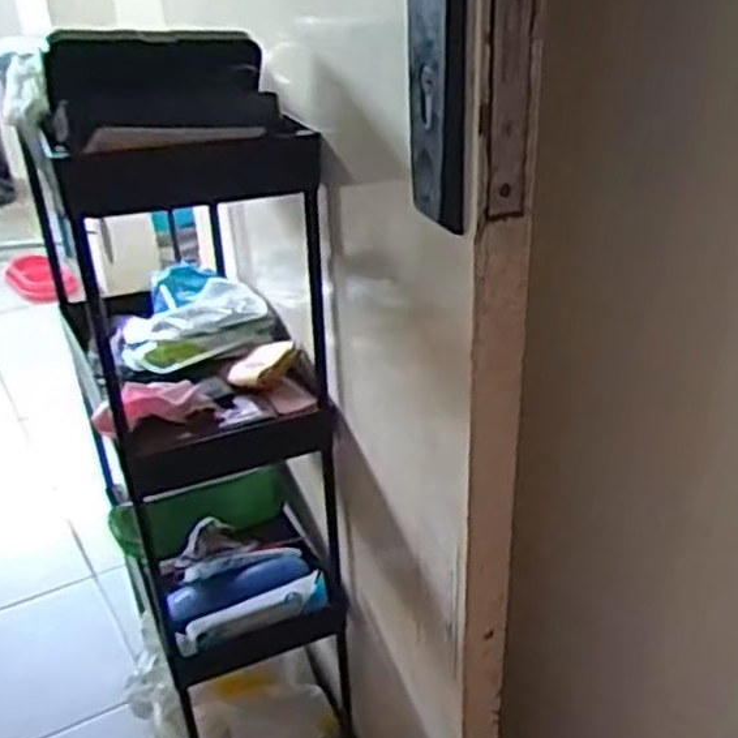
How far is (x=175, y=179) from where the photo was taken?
0.709 meters

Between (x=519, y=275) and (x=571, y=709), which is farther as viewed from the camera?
(x=571, y=709)

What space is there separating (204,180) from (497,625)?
0.423 metres

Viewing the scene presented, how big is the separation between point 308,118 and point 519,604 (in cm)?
54.3

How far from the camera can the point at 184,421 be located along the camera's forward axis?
0.827 m

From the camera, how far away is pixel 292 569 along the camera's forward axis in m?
0.979

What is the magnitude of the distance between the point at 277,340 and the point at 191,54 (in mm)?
316

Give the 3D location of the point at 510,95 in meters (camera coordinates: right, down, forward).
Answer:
(0.078, -0.147, 0.486)

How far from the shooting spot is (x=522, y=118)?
495 mm

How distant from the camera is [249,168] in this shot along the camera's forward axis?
2.482ft

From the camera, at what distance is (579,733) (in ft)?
2.964

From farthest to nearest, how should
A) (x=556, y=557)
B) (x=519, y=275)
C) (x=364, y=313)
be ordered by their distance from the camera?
(x=556, y=557), (x=364, y=313), (x=519, y=275)

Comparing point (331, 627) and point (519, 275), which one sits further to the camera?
point (331, 627)

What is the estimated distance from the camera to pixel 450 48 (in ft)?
1.582

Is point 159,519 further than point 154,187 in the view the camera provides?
Yes

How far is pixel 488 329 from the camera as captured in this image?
544 millimetres

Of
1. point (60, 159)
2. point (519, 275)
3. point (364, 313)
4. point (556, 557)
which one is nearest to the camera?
point (519, 275)

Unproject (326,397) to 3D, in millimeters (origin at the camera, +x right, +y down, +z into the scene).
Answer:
(-38, 27, 835)

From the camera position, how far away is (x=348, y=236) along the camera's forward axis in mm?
769

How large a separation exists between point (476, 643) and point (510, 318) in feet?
0.907

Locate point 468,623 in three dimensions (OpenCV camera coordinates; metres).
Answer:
(0.077, 0.196, 0.655)

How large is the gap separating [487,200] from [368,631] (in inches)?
23.74

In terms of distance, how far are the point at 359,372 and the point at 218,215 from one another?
1.263 ft
